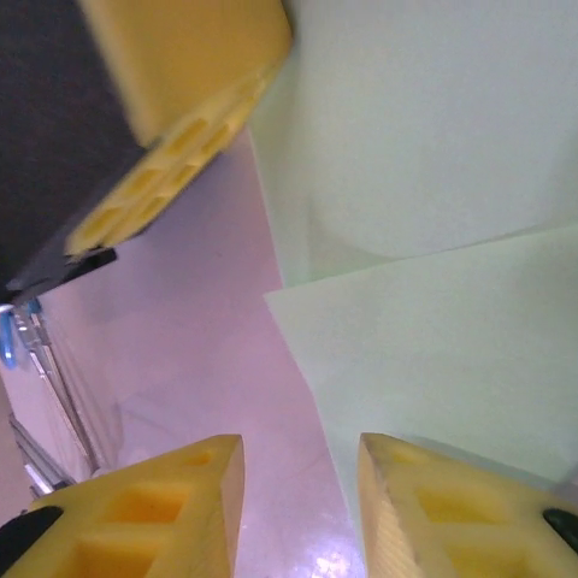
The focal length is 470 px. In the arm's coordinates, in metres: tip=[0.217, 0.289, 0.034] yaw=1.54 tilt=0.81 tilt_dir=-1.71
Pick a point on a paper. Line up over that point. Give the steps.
Paper: at (422, 127)
Spot straight below the gripper: (378, 406)
Error right in the picture ~ 0.005 m
Error up in the picture ~ 0.061 m
Picture right, in the arm's axes = (cos(yaw), sin(yaw)) = (cos(1.54), sin(1.54)) = (0.031, 1.000)
Picture up, in the arm's axes = (-sin(yaw), cos(yaw)) = (-1.000, 0.031)
Move = error right * picture right + error up * picture up = 0.005 * (0.031, 1.000) + 0.061 * (-1.000, 0.031) = (-0.061, 0.007) m
Goal = tip + move = (0.217, 0.289) + (-0.061, 0.007) = (0.156, 0.296) m
Distance to move = sqrt((-0.061)**2 + 0.007**2) = 0.061 m
Already lined up (within 0.02 m)? 0.061 >= 0.02, so no
